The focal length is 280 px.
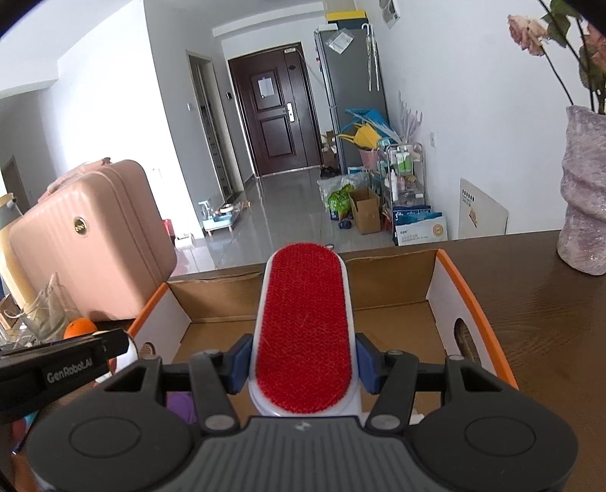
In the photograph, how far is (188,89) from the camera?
2449 millimetres

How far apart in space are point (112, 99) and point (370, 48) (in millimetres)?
2546

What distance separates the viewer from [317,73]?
3522 millimetres

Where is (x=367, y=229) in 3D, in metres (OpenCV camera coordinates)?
(0.480, -0.339, 2.101)

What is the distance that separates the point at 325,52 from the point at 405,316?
2.778 meters

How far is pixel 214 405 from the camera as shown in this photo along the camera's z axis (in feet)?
0.205

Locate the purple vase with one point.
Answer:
(583, 193)

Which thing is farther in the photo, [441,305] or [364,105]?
[364,105]

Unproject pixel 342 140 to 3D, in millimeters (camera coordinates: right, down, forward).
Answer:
(380, -1311, 2537)

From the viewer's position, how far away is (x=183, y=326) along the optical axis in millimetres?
343

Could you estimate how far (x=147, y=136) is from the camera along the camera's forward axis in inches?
83.76

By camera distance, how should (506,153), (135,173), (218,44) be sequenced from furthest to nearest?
(218,44), (506,153), (135,173)

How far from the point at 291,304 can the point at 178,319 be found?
248 mm

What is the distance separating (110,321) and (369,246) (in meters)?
1.787

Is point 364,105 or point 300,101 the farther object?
point 300,101

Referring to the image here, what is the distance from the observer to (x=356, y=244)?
2.035 metres

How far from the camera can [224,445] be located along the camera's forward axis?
4.8 cm

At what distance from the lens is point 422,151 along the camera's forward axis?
1607 mm
